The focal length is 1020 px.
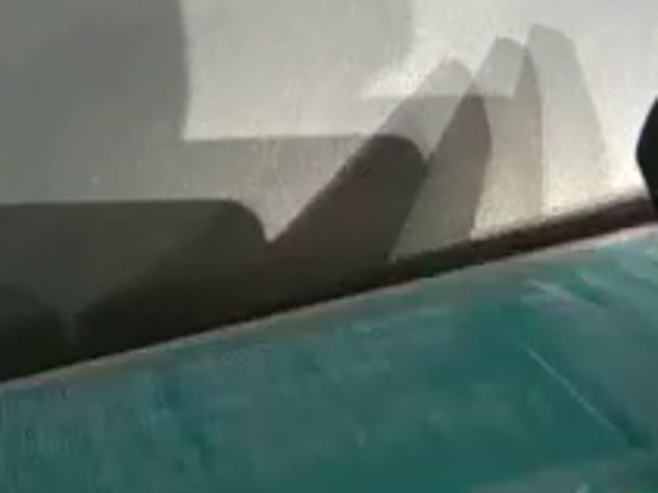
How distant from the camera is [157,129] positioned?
0.160 meters

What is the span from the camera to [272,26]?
0.538ft

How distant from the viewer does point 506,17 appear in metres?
0.175

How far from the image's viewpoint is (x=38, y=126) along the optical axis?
6.11 inches

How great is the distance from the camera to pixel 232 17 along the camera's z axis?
162 millimetres

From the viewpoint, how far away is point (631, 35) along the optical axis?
0.602 feet

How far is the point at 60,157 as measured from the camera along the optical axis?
0.156m
